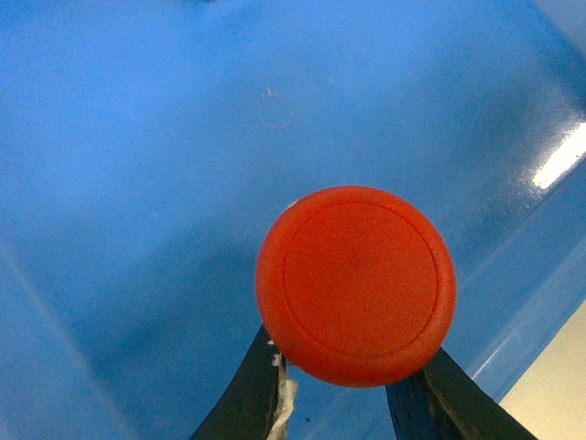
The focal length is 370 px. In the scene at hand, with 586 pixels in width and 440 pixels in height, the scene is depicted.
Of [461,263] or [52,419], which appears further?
[461,263]

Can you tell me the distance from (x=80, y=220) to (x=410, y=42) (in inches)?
6.58

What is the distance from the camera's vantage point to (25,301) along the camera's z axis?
0.393ft

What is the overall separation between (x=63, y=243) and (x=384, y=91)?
0.145 m

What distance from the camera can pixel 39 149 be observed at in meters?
0.134

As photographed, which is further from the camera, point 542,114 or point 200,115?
point 542,114

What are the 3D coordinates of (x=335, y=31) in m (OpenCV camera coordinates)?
(0.016, -0.094, 0.174)

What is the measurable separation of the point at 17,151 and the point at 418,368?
0.491ft

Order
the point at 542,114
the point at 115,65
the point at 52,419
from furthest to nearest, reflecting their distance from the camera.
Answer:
the point at 542,114, the point at 115,65, the point at 52,419

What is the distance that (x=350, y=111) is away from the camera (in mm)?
163

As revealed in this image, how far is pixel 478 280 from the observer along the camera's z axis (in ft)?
0.490

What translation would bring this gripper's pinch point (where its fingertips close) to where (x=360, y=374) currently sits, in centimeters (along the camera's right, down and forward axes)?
(0.2, 0.3, -3.4)

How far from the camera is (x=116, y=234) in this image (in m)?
0.133

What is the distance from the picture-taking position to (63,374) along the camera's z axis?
0.377 feet

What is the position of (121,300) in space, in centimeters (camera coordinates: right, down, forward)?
(-6.2, 2.4, 12.7)

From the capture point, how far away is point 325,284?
0.070 meters

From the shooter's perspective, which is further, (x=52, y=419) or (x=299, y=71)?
(x=299, y=71)

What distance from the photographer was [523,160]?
0.571 ft

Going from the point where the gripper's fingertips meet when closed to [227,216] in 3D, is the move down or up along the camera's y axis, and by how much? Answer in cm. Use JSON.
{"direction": "up", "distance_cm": 2.8}

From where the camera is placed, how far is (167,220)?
0.137 metres

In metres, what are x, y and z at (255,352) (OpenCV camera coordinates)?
(-0.009, 0.024, 0.074)

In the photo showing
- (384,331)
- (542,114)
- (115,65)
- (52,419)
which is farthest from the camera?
(542,114)

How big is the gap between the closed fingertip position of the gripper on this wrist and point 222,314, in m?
0.048

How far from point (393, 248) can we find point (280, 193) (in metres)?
0.082

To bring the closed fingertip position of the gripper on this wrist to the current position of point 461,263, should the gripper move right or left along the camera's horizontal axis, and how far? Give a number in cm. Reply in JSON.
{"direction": "right", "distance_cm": 5.7}

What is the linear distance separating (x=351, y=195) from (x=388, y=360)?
3.2 centimetres

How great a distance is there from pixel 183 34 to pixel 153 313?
11.7cm
